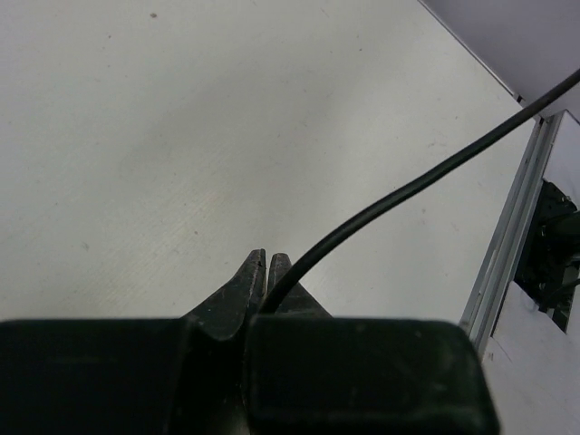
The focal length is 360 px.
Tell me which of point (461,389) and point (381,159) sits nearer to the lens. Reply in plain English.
That would be point (461,389).
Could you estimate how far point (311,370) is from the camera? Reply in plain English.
Estimated at 3.2 centimetres.
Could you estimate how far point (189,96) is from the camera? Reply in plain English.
It's 36.2 centimetres away.
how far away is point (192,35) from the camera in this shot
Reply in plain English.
Somewhere near 38.5 centimetres.
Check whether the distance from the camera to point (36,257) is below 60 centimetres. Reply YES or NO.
YES
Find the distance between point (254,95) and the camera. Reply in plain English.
It's 39.3 centimetres away.
